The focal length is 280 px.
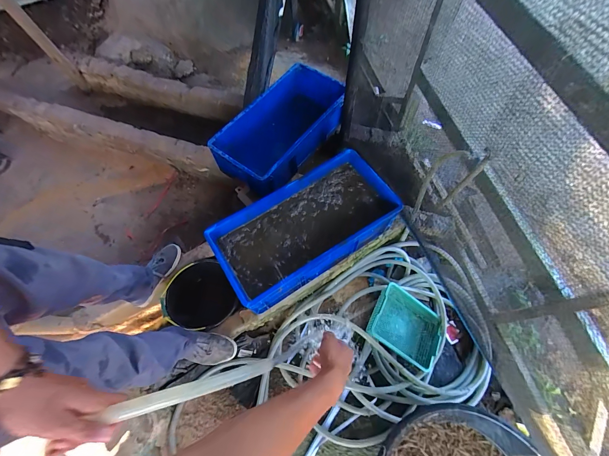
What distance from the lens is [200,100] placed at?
1.591 m

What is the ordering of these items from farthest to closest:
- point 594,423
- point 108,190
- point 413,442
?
point 108,190 > point 594,423 > point 413,442

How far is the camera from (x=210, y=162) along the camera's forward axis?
1406 millimetres

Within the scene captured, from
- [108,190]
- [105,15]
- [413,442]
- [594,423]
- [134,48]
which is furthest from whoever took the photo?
[105,15]

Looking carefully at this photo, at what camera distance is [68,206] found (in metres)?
1.529

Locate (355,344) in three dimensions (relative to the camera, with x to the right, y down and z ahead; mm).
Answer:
(201, 455, 1101)

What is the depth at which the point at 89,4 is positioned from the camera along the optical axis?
2.012m

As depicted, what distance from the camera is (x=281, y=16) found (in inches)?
62.22

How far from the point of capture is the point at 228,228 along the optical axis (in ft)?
3.534

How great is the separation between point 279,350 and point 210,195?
34.20 inches

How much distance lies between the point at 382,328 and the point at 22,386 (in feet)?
3.590

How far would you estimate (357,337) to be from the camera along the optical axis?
1.106m

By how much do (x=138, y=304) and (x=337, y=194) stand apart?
2.847 feet

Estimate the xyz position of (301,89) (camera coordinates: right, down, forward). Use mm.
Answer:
(-15, -766, 1556)

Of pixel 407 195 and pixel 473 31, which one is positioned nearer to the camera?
pixel 473 31

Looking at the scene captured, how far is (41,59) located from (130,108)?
70.6cm

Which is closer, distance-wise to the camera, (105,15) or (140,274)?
(140,274)

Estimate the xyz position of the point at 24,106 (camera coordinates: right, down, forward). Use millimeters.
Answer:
(-1548, -673, 1563)

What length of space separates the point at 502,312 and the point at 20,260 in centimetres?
150.2

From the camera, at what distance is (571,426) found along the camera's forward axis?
1.065m

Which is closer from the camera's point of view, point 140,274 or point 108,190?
point 140,274

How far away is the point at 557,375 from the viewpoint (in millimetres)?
1151

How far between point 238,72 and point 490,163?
5.121ft
